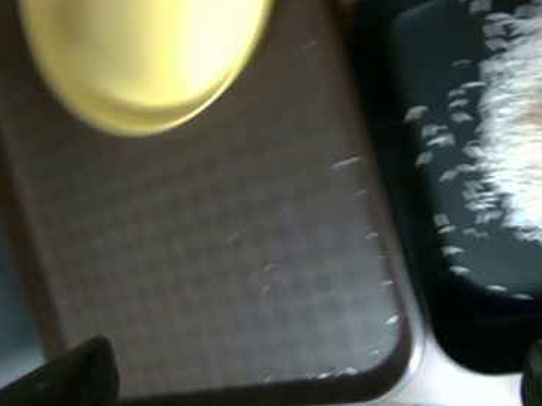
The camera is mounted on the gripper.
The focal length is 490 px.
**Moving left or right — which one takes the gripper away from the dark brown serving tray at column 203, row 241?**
Right.

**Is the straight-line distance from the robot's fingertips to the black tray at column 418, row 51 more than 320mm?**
No.

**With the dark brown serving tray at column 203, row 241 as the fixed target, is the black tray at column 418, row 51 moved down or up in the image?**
Down.

